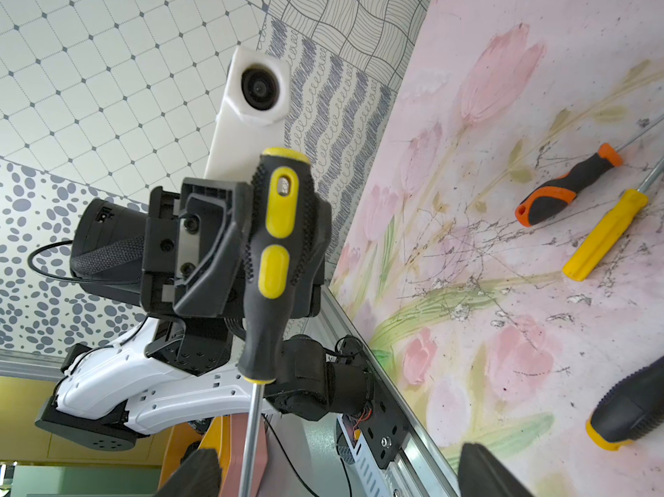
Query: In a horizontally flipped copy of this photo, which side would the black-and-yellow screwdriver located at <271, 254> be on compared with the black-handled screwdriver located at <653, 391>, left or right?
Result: right
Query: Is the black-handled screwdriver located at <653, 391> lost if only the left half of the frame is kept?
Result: yes
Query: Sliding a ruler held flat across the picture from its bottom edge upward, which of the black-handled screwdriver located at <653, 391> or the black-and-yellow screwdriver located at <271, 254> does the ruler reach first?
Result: the black-handled screwdriver
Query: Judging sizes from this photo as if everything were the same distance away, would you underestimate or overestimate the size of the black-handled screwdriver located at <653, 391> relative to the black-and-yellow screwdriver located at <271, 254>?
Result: underestimate
